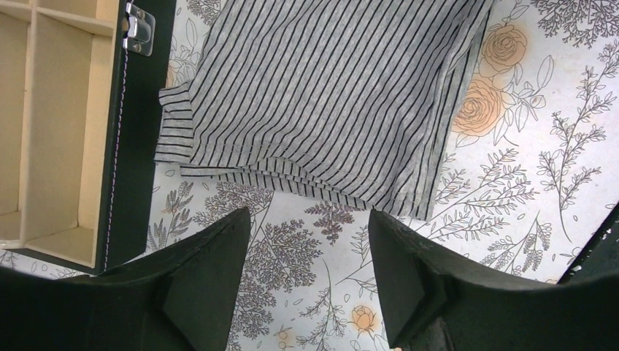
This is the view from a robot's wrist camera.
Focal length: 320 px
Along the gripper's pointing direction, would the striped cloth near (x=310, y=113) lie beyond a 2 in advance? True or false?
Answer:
true
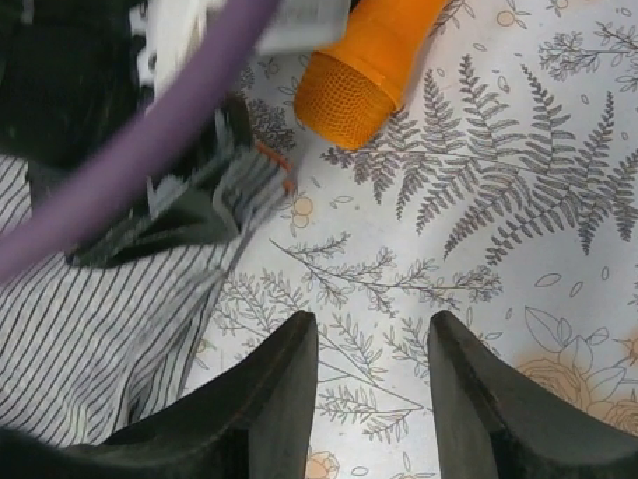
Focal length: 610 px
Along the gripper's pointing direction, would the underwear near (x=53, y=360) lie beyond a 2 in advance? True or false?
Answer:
true
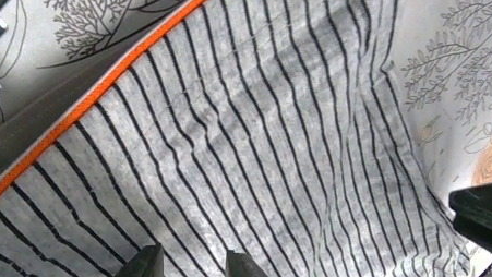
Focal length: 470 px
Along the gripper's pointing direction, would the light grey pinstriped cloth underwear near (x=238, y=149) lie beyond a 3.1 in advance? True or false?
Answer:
false
